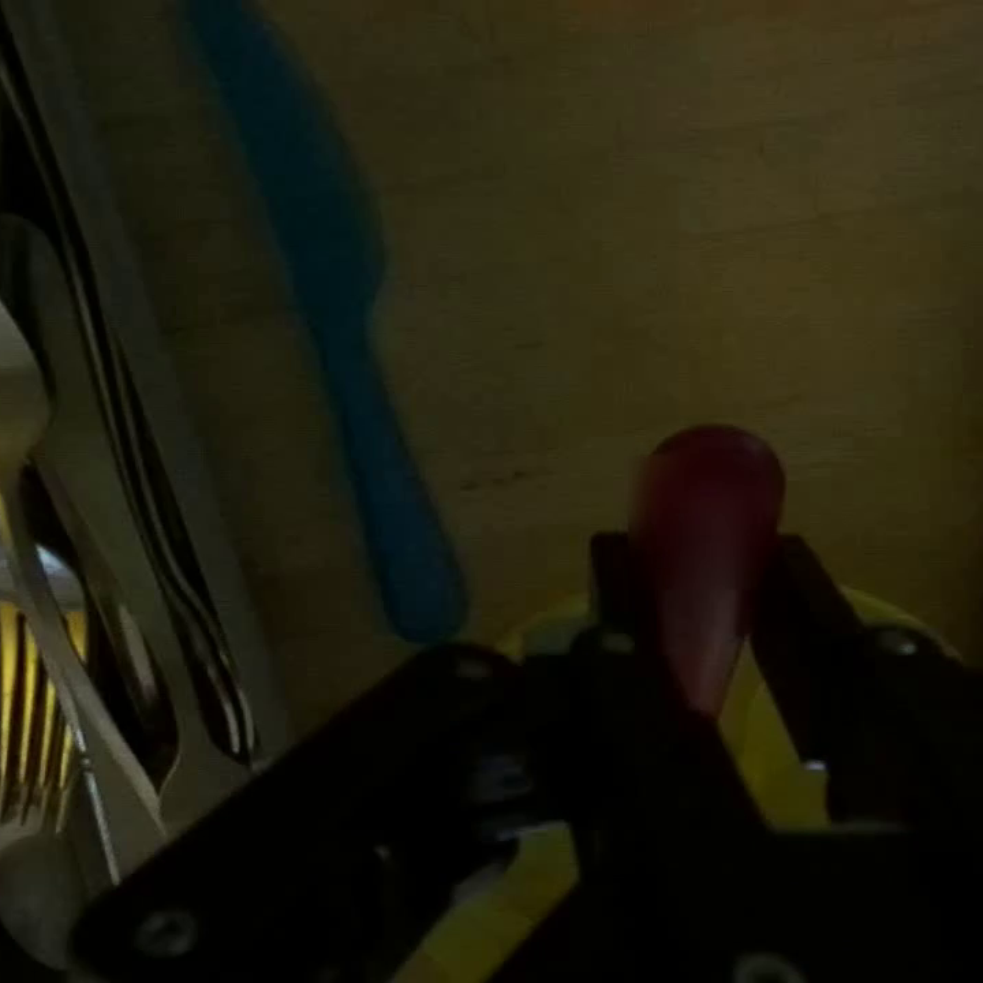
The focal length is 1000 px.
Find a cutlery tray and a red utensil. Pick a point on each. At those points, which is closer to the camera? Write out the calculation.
Cutlery tray: at (163, 397), depth ≈ 20.2 cm
Red utensil: at (713, 471), depth ≈ 15.4 cm
Comparison: 15.4 < 20.2
Answer: red utensil
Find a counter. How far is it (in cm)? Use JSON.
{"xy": [587, 275], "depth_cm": 23.9}
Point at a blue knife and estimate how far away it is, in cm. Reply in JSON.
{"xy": [326, 258], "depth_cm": 23.2}
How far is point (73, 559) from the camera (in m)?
0.235
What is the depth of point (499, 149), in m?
0.224
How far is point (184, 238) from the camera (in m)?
0.228
